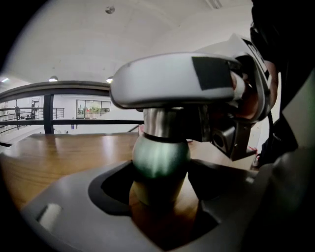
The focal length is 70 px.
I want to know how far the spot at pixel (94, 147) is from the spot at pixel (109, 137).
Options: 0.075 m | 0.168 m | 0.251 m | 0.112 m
0.112 m

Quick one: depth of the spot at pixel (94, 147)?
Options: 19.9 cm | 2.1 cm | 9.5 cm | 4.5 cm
19.9 cm

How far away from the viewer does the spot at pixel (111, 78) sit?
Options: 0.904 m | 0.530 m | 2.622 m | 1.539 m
2.622 m

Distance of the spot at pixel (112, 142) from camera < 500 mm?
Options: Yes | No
Yes

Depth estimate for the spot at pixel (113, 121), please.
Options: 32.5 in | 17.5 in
17.5 in

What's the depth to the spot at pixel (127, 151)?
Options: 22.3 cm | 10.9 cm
22.3 cm

